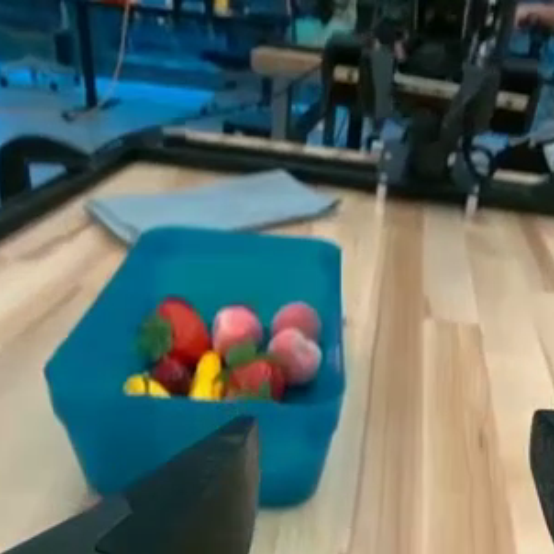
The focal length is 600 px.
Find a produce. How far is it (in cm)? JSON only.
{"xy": [298, 354], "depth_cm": 34.1}
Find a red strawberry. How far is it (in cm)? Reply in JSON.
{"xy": [175, 336], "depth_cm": 35.0}
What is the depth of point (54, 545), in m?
0.061
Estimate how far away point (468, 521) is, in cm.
28.6
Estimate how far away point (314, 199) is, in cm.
64.6
